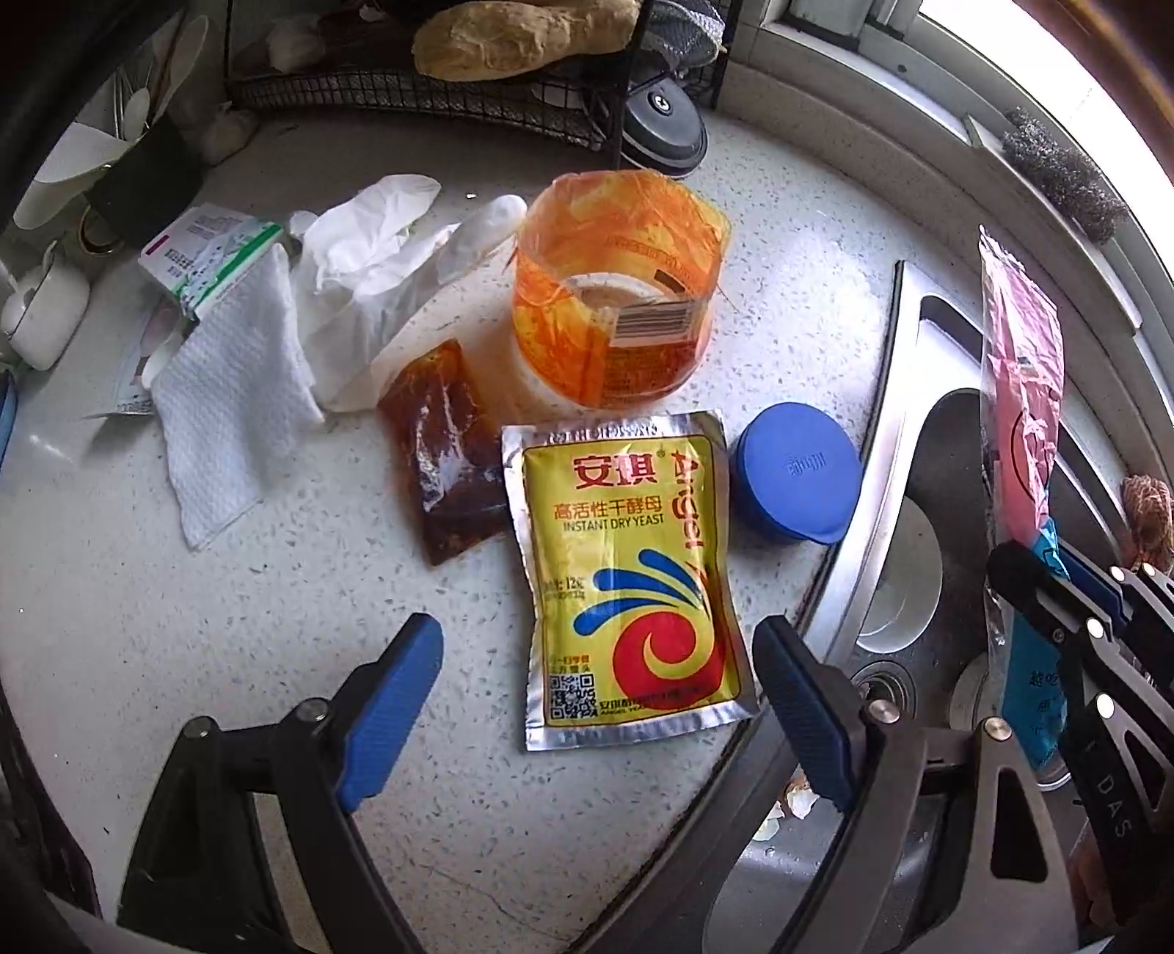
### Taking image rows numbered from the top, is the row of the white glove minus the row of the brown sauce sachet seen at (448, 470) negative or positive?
negative

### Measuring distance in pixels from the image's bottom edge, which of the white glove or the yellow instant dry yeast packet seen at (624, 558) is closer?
the yellow instant dry yeast packet

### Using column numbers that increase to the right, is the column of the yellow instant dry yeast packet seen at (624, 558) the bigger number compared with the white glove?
yes

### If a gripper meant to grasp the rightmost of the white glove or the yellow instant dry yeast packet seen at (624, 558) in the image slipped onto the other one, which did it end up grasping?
the white glove

